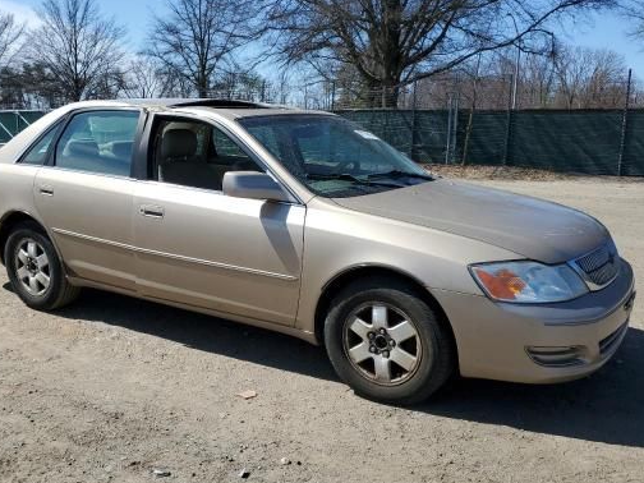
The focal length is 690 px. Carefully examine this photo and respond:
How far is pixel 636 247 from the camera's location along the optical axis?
8267 millimetres

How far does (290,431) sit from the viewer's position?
3.53 m

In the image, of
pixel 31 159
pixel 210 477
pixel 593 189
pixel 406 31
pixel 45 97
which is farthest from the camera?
pixel 45 97

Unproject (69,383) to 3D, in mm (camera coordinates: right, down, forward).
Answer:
(-1497, 845, 4029)

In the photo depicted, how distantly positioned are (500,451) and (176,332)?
2.52 metres

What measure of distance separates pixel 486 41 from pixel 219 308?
2546cm

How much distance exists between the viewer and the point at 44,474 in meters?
3.03

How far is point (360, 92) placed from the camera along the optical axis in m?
26.8

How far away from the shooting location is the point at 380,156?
4.99 m

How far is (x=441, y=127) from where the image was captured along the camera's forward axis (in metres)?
22.8

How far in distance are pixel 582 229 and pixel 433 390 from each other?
1327mm

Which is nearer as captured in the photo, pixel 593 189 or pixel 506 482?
pixel 506 482

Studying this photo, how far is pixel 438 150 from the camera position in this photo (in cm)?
2293

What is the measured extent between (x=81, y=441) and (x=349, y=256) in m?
1.67

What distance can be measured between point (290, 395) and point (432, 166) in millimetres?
19219

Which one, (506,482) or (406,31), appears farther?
(406,31)

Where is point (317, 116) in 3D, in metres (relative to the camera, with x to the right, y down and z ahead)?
(-0.03, -0.92, 5.07)

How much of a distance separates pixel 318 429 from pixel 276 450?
0.98ft

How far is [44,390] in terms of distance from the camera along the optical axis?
3929 millimetres

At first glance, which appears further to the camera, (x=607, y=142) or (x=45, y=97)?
(x=45, y=97)

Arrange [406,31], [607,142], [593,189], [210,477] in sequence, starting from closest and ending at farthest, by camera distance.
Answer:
1. [210,477]
2. [593,189]
3. [607,142]
4. [406,31]

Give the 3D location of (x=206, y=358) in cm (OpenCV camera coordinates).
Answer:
(-76, 77, 447)

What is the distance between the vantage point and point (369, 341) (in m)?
3.78
